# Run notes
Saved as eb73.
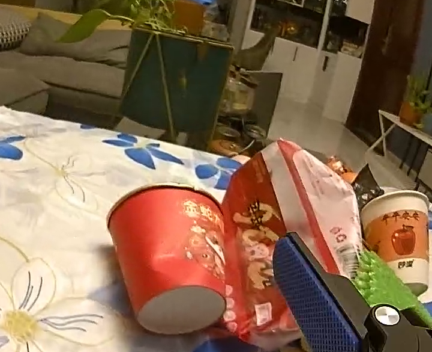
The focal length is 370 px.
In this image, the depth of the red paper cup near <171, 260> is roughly 0.19m.
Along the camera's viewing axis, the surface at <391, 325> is 0.07m out.
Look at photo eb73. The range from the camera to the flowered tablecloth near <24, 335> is 0.16m.
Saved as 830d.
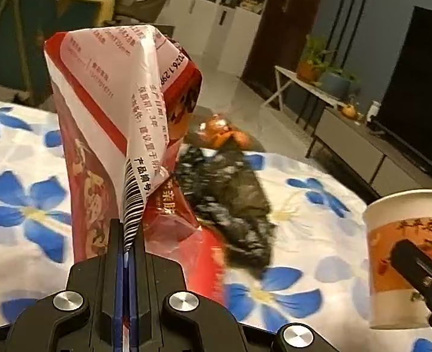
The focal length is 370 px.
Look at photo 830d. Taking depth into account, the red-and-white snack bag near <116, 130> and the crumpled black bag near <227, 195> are 0.21m apart.
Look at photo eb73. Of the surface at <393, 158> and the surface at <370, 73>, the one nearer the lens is the surface at <393, 158>.
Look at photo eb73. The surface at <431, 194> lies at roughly 2.10m from the camera.
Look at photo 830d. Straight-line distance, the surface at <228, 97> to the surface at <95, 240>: 3.16m.
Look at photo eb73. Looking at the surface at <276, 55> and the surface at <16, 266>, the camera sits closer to the surface at <16, 266>.
